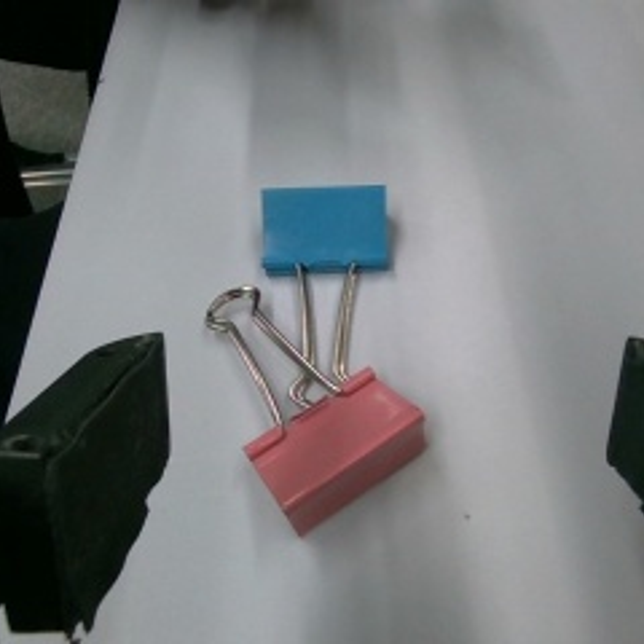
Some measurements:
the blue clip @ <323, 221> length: 3.9 centimetres
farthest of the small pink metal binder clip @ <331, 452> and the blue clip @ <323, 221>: the blue clip
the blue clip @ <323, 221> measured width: 2.7 centimetres
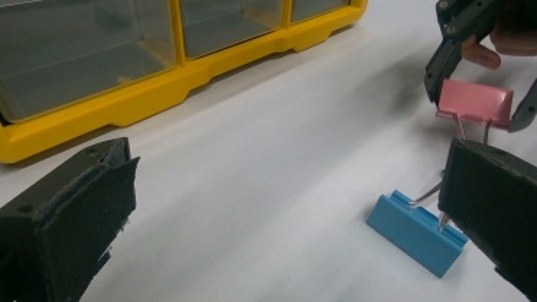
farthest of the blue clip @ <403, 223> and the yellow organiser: the yellow organiser
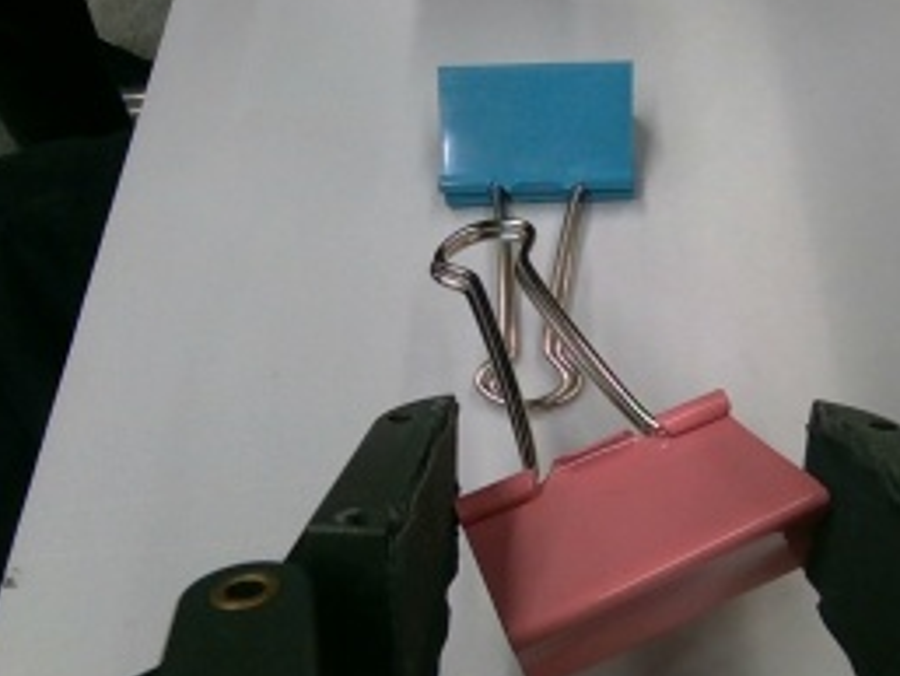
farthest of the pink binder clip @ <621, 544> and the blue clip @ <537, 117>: the blue clip
